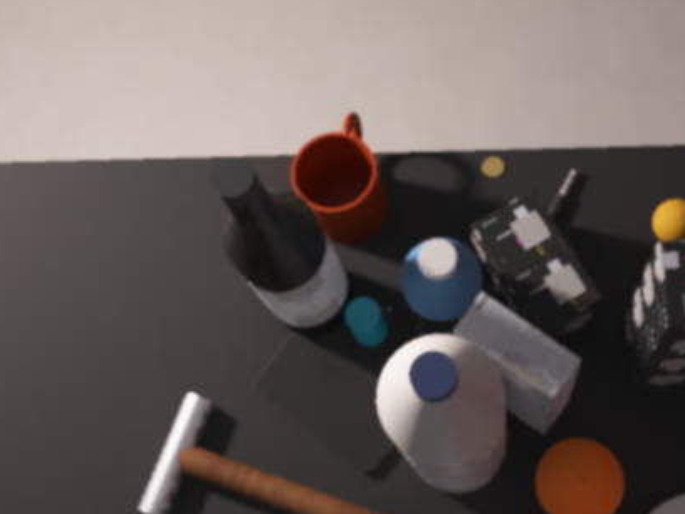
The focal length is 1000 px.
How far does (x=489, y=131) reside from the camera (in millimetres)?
1769

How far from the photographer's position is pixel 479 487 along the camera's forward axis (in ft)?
2.904

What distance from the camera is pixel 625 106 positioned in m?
1.743

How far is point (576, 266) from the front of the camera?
0.861 m

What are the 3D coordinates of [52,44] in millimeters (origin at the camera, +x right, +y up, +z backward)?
(-551, 407, -1967)

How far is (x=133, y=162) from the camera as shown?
3.420 feet

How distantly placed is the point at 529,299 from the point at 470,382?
9.27 inches

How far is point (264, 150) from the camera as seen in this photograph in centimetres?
182.7

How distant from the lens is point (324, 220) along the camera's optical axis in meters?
0.922

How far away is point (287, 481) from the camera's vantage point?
2.946 feet

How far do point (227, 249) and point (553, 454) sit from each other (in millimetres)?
320

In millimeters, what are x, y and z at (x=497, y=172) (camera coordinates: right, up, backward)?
(153, 83, -974)

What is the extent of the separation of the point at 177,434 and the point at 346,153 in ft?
0.992
